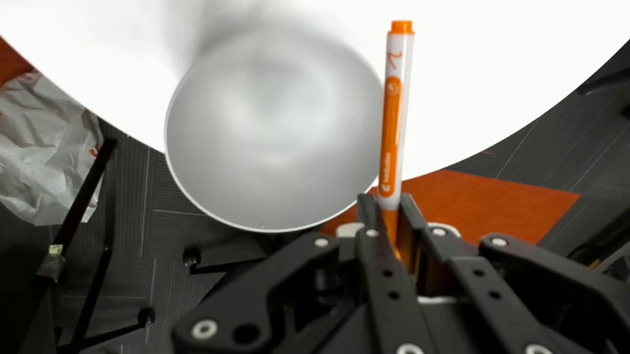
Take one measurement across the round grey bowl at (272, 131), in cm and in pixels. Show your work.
True span ≈ 16.3 cm
Opposite edges: (266, 232), (279, 26)
Span in pixels = sqrt((279 - 266)^2 + (232 - 26)^2) = 206 px
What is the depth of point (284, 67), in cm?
29.4
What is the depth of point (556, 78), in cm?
35.9
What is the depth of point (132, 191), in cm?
129.6
